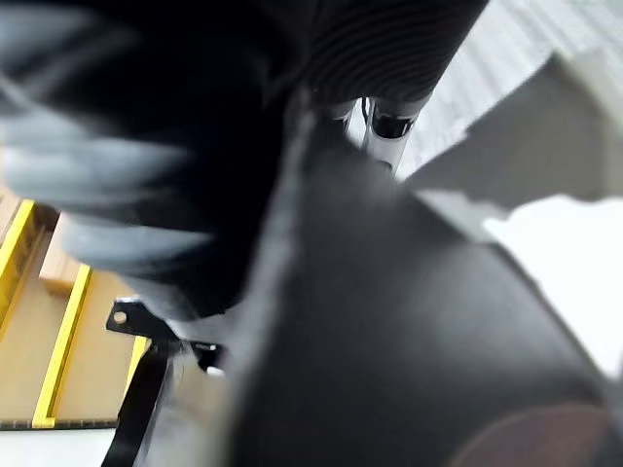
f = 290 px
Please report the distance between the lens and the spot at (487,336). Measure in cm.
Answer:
Roughly 12.0 centimetres.
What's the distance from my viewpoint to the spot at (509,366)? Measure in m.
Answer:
Roughly 0.118 metres.
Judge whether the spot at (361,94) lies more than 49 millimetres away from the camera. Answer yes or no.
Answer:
Yes.
